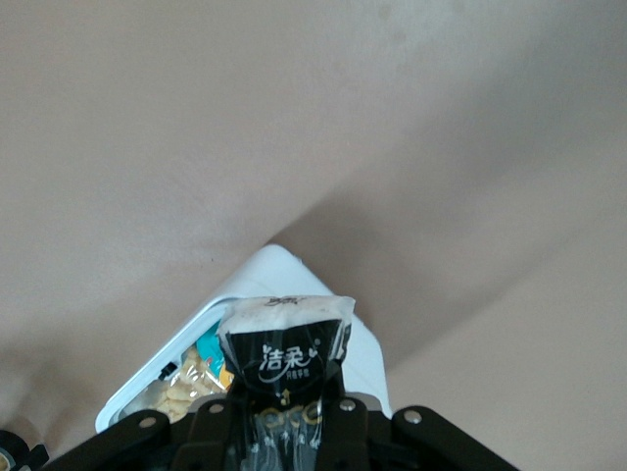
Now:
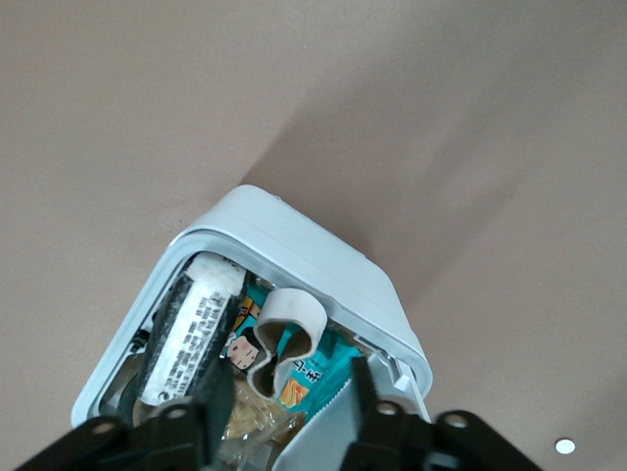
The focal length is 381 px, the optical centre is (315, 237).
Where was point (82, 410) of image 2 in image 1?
[105, 418]
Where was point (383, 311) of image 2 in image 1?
[366, 386]
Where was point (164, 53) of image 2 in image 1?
[230, 125]
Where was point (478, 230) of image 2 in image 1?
[466, 321]
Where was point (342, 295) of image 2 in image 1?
hidden
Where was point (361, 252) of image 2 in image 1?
[360, 318]
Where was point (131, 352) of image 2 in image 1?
[158, 378]
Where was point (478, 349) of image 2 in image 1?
hidden
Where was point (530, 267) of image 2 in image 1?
[507, 362]
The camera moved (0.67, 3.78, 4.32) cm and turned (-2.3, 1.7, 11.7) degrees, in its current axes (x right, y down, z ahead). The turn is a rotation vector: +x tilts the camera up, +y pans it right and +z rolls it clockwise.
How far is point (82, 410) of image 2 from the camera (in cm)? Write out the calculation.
Same point in image 1: (105, 418)
Lens distortion: small
Corrected for the turn = (105, 418) rotated by (2.3, -1.7, -11.7) degrees = (134, 442)
Parallax in x = 134 - 82 = 52 px
Pixels from centre = 134 - 315 = -181 px
Depth = (focal length * move right - pixels from centre * move ahead) / parallax = (381 * 0.67 - (-181) * 4.32) / 52 = (255.27 - (-781.92)) / 52 = 1037.19 / 52 = 19.9 cm
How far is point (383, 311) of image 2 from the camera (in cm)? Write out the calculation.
Same point in image 1: (366, 386)
Lens distortion: small
Corrected for the turn = (366, 386) rotated by (2.3, -1.7, -11.7) degrees = (381, 356)
Parallax in y = 356 - 311 = 45 px
Pixels from centre = 356 - 237 = 119 px
Depth = (focal length * move down - pixels from centre * move ahead) / parallax = (381 * 3.78 - 119 * 4.32) / 45 = (1440.18 - 514.08) / 45 = 926.1 / 45 = 20.6 cm
